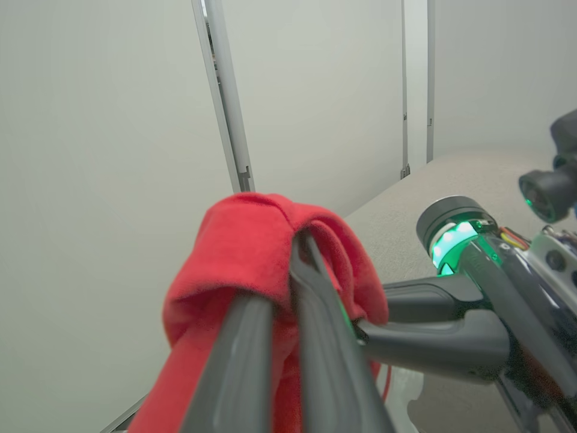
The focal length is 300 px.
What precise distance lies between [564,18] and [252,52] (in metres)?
0.98

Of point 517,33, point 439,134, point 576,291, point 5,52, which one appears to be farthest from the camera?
point 439,134

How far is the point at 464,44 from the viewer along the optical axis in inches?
41.64

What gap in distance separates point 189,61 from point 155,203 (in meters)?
0.33

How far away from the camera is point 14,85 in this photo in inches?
17.31

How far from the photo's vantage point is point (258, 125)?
810mm

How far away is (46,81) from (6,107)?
0.242ft

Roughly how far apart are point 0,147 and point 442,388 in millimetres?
764

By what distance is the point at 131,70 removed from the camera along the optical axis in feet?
1.84

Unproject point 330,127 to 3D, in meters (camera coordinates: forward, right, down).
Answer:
(1.044, 0.154, -0.322)

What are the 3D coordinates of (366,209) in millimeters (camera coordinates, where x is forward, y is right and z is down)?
(784, 211, -19)

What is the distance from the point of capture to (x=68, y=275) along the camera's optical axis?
546 millimetres

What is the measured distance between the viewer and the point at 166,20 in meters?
0.59

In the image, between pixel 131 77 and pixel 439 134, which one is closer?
pixel 131 77

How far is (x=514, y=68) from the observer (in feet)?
3.23

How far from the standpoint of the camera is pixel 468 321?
10.9 cm

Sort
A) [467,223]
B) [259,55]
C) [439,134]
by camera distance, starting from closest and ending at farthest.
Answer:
[467,223], [259,55], [439,134]

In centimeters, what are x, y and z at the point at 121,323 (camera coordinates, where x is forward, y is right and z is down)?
(63.4, -36.1, 23.1)

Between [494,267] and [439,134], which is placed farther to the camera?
[439,134]

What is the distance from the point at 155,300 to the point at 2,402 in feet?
1.00

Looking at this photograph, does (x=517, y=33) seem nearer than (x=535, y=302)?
No

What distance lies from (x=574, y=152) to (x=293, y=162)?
0.88m

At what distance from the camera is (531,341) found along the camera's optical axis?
102 mm
